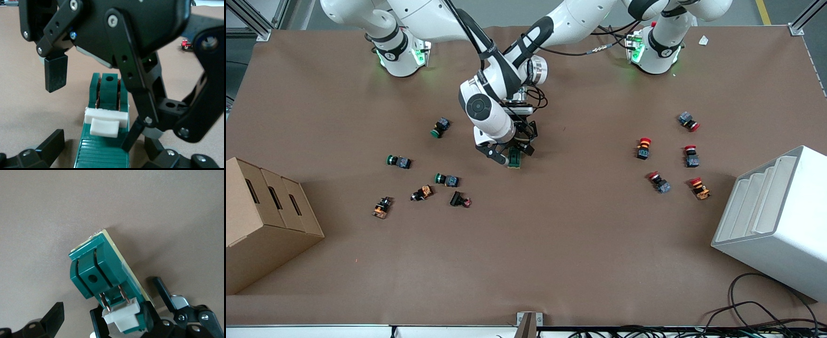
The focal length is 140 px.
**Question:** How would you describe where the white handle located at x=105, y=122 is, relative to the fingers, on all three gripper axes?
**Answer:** Should be 0.004 m right, 0.035 m up and 0.047 m back.

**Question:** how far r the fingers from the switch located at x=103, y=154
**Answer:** Close to 0.057 m.

